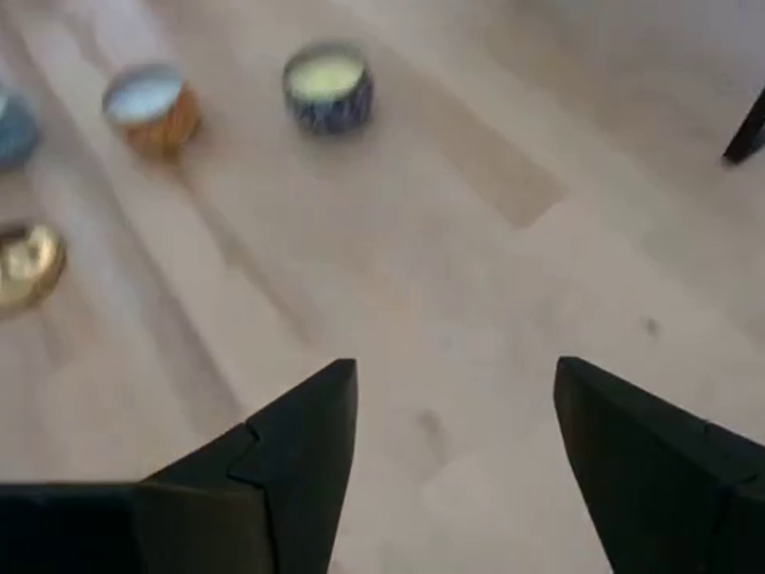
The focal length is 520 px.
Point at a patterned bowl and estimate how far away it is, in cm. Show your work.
Location: (150, 102)
Endpoints: (124, 134), (184, 82)
Apparent span = sqrt((184 - 124)^2 + (134 - 82)^2) = 79 px
Real span: about 5.5 cm
Distance = focal length * real span / apparent span = 520 * 5.5 / 79 = 36.2 cm
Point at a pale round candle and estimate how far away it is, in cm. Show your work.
Location: (324, 78)
Endpoints: (287, 80), (362, 73)
Apparent span = sqrt((362 - 287)^2 + (80 - 73)^2) = 75 px
Real span: about 5.4 cm
Distance = focal length * real span / apparent span = 520 * 5.4 / 75 = 37.4 cm
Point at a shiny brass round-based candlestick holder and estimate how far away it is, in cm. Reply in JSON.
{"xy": [11, 268], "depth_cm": 32.0}
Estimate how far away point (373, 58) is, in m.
0.409
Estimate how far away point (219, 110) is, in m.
0.392
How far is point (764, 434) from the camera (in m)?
0.251
